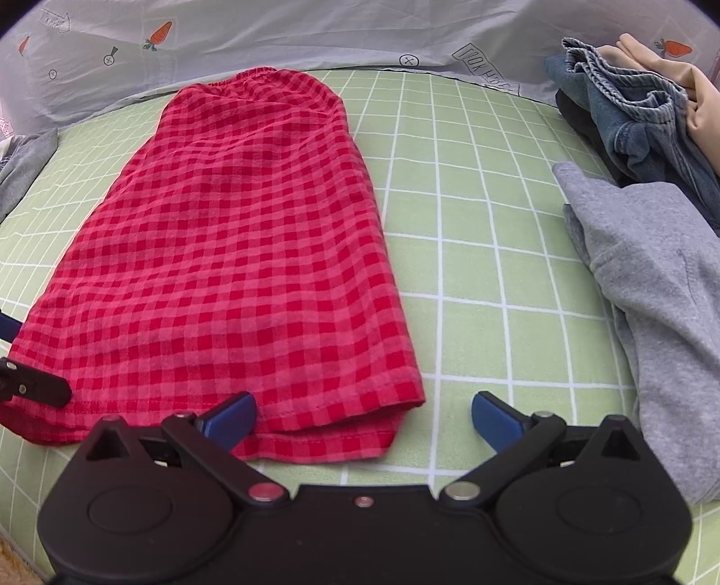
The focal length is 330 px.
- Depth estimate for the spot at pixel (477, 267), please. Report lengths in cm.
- The depth is 19.7 cm.
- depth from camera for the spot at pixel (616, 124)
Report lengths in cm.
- The camera is 18.4 cm from the spot at pixel (616, 124).
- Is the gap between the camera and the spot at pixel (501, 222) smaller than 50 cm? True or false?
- true
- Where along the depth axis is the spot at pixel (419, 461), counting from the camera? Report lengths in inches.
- I'd say 5.4 in.
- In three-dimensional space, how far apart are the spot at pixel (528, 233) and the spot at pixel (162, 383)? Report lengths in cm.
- 24.7 cm or so.
